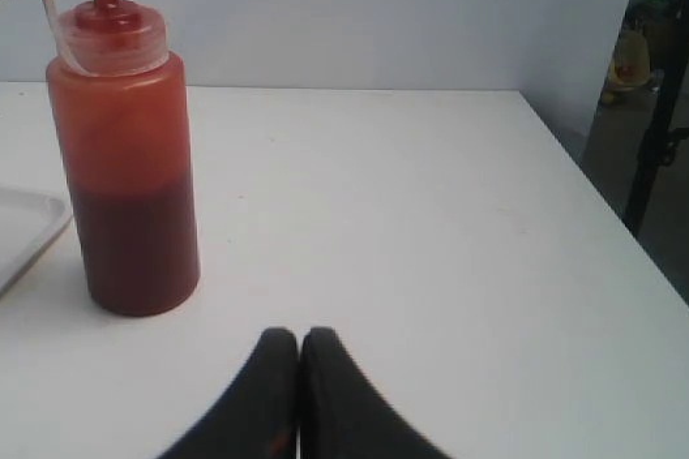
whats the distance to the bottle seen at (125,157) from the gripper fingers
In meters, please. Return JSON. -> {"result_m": 0.230}
